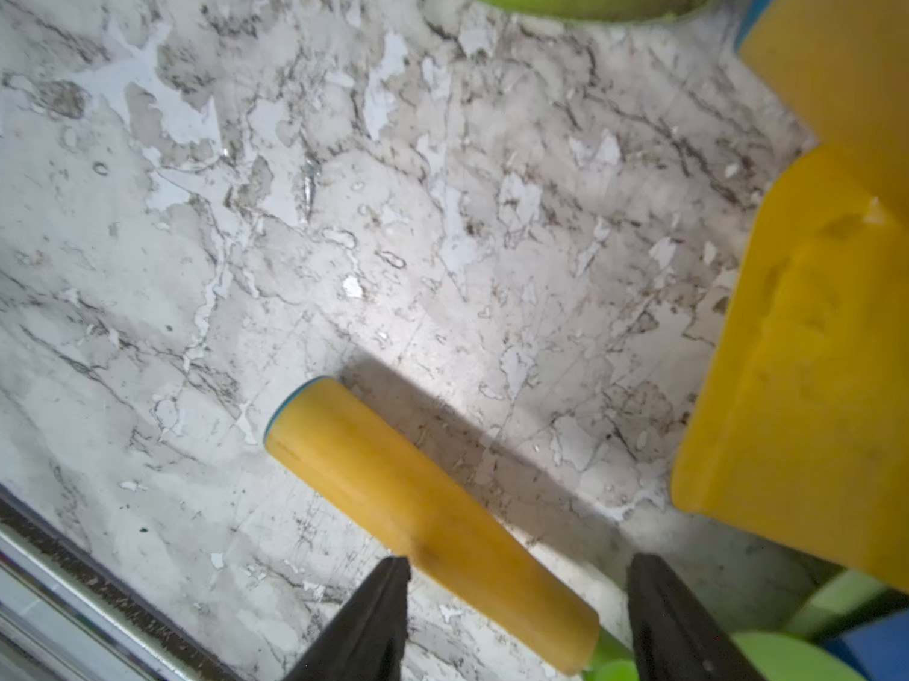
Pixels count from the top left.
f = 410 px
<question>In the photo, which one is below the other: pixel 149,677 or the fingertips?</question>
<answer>pixel 149,677</answer>
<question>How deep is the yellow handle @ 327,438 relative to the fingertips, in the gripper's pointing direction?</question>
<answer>~2.4 cm</answer>
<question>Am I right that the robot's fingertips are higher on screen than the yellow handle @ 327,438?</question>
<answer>no</answer>
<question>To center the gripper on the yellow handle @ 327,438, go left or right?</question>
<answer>left</answer>
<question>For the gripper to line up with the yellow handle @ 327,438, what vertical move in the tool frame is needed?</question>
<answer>up: 2.1 cm</answer>
